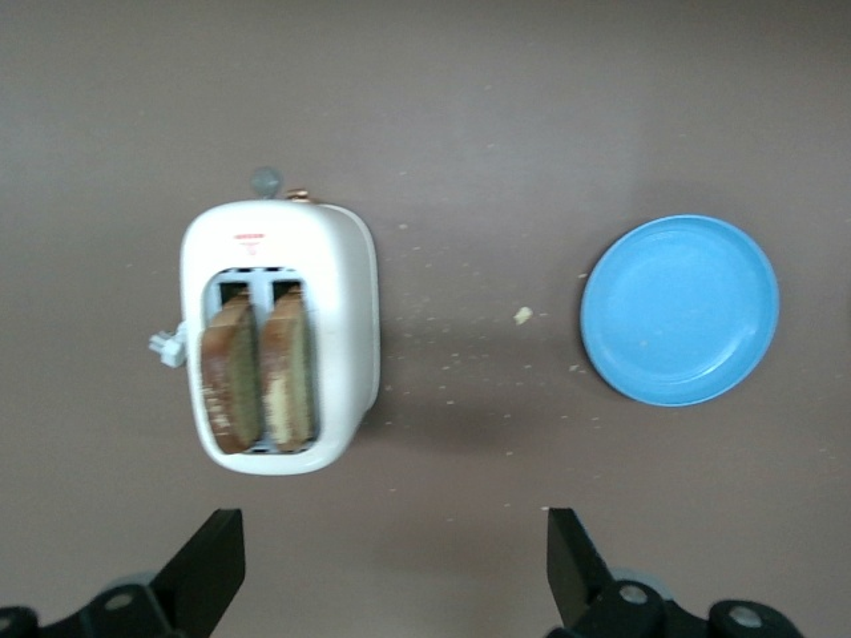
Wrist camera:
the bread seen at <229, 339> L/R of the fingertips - left
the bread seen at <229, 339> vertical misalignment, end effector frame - up: 1.4 in
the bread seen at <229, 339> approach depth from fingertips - 7.5 in
